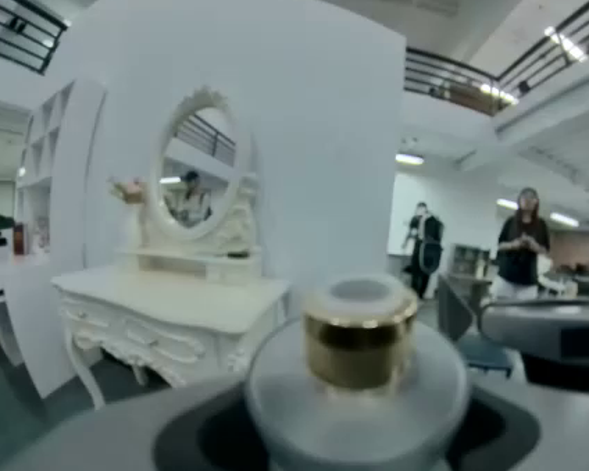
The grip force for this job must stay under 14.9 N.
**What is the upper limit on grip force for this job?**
The grip force has to stay under 14.9 N.

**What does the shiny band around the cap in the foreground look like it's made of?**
Gold-coloured metal or metallic plastic

**What's the depth to the surface at (489,136)?**
Maybe 1.956 m.

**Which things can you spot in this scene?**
Dressing table, oval mirror, gold-banded cap, shelf, people, railings, ceiling lights

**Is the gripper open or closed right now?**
I can't tell for sure, because the gripper's jaws aren't clearly visible in this view.

**distance from camera to the table at (170,304)?**
About 0.568 m.

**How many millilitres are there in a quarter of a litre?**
250 millilitres

**Quick one: depth of the surface at (178,279)?**
About 0.794 m from the camera.

